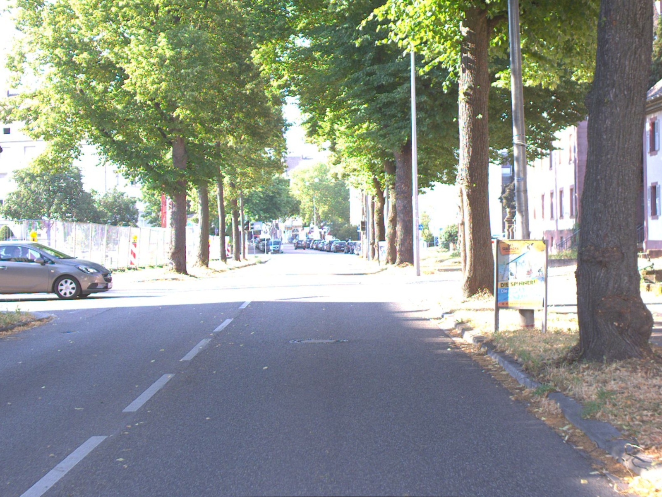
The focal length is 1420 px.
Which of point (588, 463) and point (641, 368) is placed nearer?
point (588, 463)

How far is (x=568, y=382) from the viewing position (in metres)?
12.1

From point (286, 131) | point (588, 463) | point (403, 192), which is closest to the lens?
point (588, 463)

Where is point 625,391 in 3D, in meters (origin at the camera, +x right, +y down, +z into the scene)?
(2.36, 1.14, 11.36)

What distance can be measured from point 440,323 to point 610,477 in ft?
44.1

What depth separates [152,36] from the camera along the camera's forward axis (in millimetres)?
47161

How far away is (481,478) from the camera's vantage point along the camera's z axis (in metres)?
8.70

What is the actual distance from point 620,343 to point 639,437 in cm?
333

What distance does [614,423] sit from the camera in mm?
10113

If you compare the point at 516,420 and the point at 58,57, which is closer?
the point at 516,420

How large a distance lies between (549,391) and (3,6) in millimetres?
43438

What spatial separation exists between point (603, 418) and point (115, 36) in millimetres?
40733

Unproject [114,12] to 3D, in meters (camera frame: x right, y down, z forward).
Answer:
(-7.22, -7.82, 47.43)

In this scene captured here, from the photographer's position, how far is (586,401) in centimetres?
1127

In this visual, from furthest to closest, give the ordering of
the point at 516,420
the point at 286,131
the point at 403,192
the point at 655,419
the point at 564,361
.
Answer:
the point at 286,131
the point at 403,192
the point at 564,361
the point at 516,420
the point at 655,419

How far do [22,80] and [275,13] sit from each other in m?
10.9

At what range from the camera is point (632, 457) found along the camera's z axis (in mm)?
8865

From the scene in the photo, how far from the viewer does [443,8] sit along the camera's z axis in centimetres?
2402

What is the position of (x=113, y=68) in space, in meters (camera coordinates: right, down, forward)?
(-7.72, -6.33, 50.37)

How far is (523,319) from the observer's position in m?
20.6

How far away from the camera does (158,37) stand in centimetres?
4746

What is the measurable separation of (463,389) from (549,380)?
860mm

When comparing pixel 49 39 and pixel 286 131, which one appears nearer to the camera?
pixel 49 39
